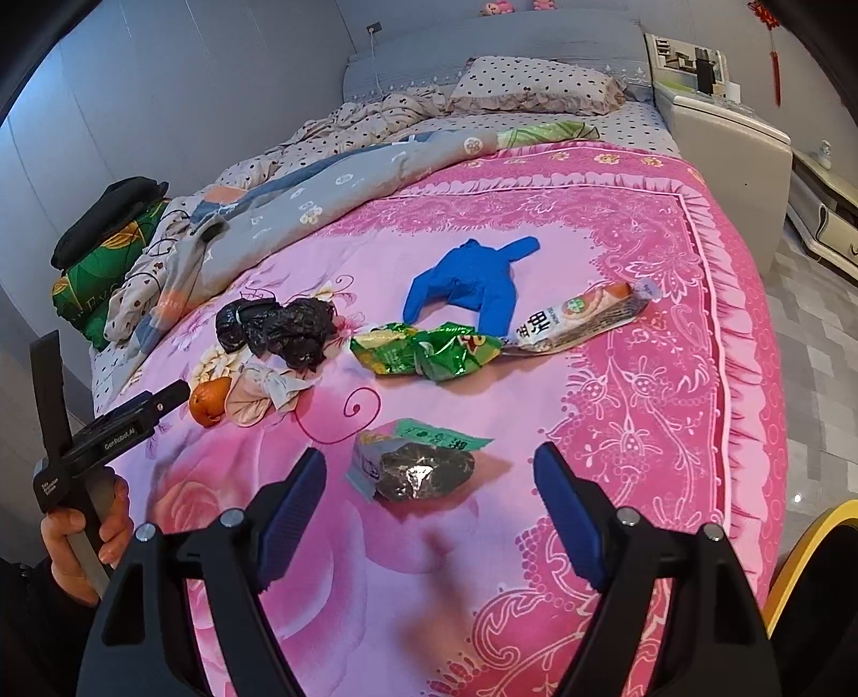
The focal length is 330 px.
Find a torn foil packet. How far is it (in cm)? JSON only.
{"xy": [406, 458], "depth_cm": 16.8}
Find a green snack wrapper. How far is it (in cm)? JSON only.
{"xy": [448, 351], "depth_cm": 21.7}
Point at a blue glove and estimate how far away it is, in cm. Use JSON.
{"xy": [472, 276], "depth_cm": 28.6}
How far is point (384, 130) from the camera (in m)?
1.19
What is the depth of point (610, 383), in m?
0.20
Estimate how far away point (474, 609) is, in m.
0.13
